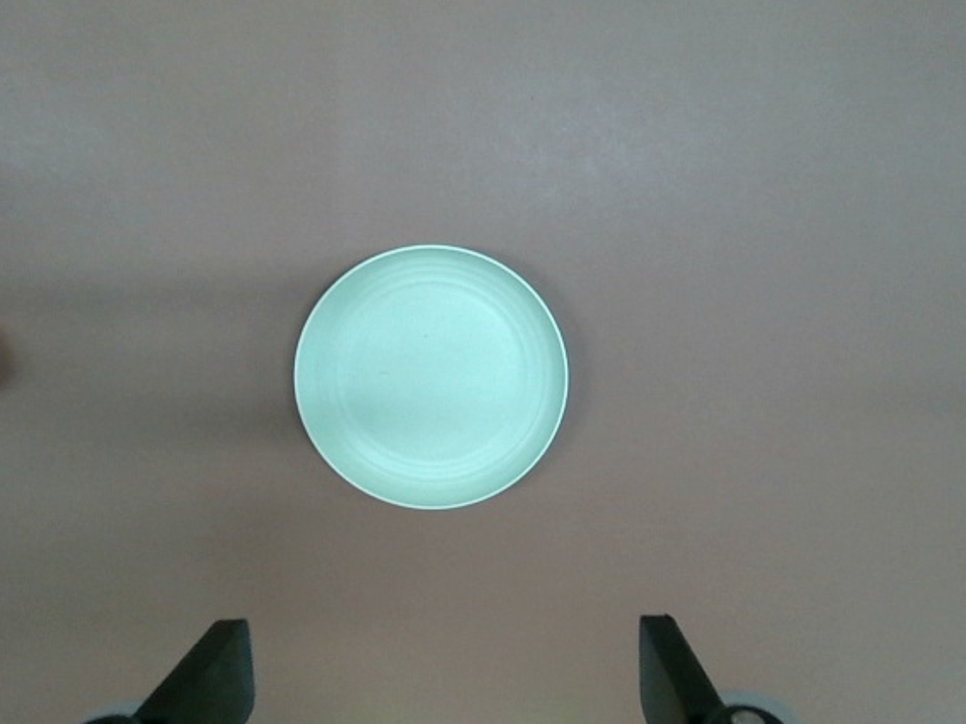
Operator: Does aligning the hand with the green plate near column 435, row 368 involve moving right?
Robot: Nope
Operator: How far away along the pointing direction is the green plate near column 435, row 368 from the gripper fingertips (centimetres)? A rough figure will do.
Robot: 40 cm
